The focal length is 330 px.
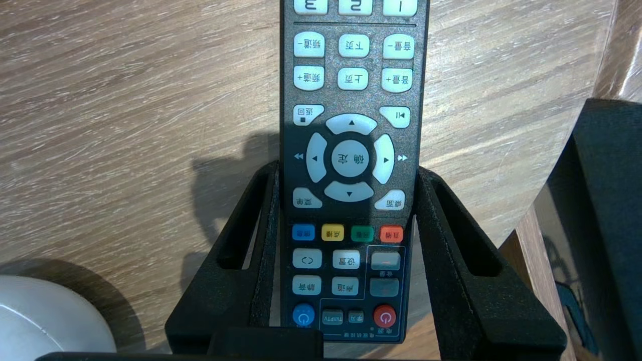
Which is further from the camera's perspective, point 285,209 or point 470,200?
point 470,200

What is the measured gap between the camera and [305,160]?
109 millimetres

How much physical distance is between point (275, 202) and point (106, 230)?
0.310 feet

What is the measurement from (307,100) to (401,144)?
3.4 centimetres

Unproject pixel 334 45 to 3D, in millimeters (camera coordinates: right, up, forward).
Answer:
(4, 43, 102)

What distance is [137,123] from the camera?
0.141 m

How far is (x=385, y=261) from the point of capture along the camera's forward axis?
0.371ft

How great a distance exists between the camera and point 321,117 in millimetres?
106

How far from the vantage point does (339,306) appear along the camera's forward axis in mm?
115

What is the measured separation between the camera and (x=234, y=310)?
0.063 m

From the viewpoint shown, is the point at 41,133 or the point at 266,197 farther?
the point at 41,133

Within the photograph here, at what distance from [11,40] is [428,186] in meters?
0.177

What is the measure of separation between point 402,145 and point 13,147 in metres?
0.162

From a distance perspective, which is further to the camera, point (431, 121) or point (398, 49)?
point (431, 121)

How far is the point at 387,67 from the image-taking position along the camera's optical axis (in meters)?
0.103

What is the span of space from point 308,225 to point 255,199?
2.3 cm

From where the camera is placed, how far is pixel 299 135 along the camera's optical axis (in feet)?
0.353

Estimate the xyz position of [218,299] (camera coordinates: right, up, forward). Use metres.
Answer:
(-0.021, -0.023, 0.065)

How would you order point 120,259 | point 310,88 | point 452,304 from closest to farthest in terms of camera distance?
point 452,304 → point 310,88 → point 120,259

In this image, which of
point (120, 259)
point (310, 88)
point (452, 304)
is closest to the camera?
point (452, 304)

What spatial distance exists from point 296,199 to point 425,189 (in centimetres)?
4.2

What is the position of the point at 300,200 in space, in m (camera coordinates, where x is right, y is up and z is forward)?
(-0.008, -0.005, 0.111)

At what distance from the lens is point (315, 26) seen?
0.101 m
